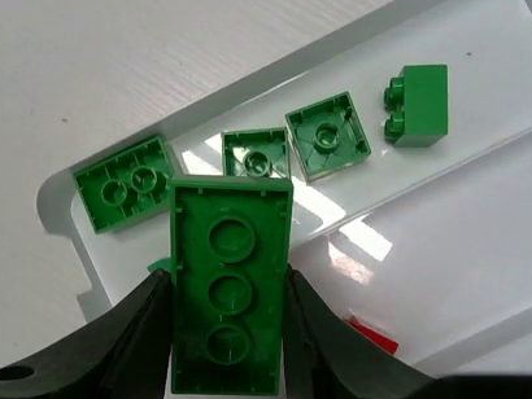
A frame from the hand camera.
With the camera looking straight north, which compass direction, west or east, leads from the square green brick seen at (252, 153) toward the small green brick seen at (415, 95)?

east

Measuring how far the square green brick seen at (252, 153) is from the small green brick seen at (415, 95), with the tape's end hooked on the square green brick seen at (252, 153), which way does the tape run across the photo: left or right?

right

Suppose a sheet of paper hides the photo's left half. Would most of the white tray seen at (531, 233) be hidden?

no

If this photo were flipped vertically, which side would the white tray seen at (531, 233) be on, right or left?

right

